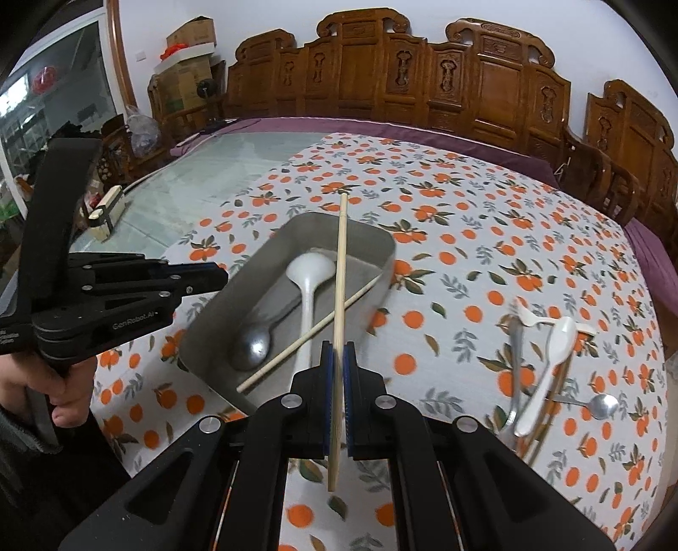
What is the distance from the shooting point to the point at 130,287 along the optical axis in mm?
110

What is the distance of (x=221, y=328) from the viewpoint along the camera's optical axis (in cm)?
23.2

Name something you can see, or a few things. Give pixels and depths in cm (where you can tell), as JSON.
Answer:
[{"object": "small cream box", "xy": [108, 212]}, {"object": "white ladle spoon", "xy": [307, 276], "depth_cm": 26.6}, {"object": "small metal spoon", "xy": [602, 405]}, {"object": "chopstick", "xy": [307, 336], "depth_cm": 23.7}, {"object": "metal fork", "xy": [515, 360], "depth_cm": 20.2}, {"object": "white plastic spoon", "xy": [551, 360], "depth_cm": 19.2}]

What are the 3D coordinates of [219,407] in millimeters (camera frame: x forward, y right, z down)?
(201, -107, 109)

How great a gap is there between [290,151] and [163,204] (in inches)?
13.13

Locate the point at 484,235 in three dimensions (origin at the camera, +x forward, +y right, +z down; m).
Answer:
(0.324, 0.209, -0.072)

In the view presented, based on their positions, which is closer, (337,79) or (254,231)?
(254,231)

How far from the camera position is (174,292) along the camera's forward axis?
134mm

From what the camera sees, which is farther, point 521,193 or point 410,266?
point 521,193

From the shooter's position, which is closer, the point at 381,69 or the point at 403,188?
the point at 403,188

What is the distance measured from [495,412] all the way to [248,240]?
36.1 cm

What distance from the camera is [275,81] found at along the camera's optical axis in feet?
4.029

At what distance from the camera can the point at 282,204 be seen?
40.3cm

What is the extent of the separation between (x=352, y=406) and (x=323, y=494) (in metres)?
0.139

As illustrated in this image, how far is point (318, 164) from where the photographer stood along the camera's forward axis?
0.501 meters

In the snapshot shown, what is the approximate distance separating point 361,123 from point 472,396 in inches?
48.64

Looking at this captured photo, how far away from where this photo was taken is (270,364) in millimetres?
220

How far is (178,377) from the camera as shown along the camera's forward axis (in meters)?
0.220
